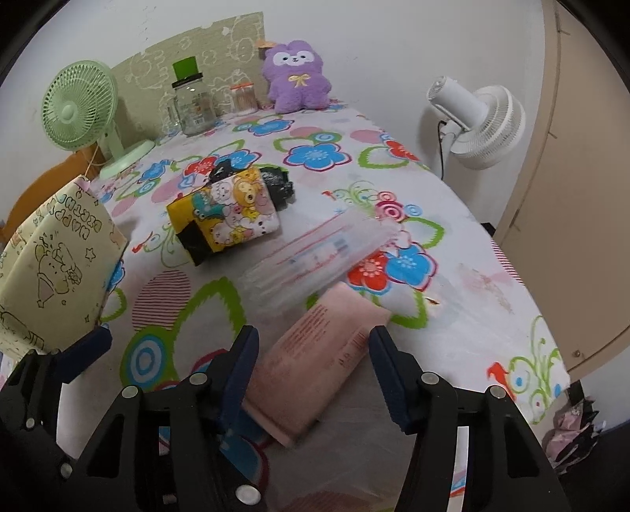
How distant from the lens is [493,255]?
0.509 ft

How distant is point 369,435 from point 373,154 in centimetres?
28.0

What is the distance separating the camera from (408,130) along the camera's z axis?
0.634 metres

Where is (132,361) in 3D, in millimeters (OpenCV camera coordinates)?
(-125, 63, 125)

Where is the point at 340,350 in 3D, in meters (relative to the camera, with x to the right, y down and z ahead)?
(0.013, 0.039, 0.113)

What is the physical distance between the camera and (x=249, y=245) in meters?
0.181

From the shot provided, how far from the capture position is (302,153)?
0.279m

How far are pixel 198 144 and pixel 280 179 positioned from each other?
30.7cm

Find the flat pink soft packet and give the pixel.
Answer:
(315, 366)

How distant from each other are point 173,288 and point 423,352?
0.176 meters

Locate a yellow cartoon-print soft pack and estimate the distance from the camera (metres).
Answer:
[232,213], 0.164 metres

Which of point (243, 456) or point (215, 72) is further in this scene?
point (215, 72)

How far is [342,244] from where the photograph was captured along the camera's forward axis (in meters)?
0.150

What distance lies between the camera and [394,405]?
2.81 inches

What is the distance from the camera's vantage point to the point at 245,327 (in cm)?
10.8

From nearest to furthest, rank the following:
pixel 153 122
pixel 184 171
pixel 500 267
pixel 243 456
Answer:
pixel 243 456
pixel 500 267
pixel 184 171
pixel 153 122

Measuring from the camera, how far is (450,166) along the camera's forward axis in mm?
766

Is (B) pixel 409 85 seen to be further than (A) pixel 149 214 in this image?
Yes

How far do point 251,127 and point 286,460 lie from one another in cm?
47.6

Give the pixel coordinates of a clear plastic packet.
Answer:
(315, 252)
